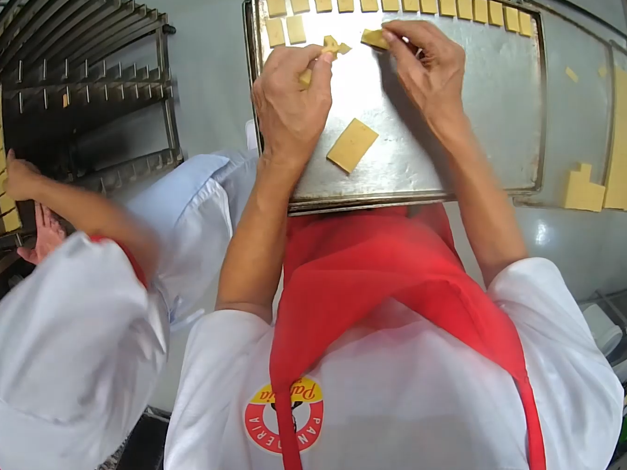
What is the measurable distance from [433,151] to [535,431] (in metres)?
0.367

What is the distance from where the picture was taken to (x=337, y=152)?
1.225ft

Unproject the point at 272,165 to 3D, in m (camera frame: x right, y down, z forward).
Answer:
(-0.045, -0.075, 0.299)

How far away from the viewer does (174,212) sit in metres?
0.465

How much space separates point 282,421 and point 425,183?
358 millimetres

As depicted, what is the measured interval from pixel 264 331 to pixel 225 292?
0.306 feet

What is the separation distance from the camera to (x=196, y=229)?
0.489m

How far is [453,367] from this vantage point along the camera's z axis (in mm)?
186

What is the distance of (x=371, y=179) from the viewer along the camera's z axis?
1.277 ft

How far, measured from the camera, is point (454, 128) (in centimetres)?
27.6

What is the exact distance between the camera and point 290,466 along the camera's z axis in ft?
0.487

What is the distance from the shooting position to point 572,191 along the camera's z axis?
1.432 feet

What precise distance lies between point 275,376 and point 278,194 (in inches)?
7.37

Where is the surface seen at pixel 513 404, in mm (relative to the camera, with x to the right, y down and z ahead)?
(148, 129, 147)

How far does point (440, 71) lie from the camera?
23.3 cm

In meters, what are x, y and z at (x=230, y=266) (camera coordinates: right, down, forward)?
(-0.108, 0.040, 0.358)
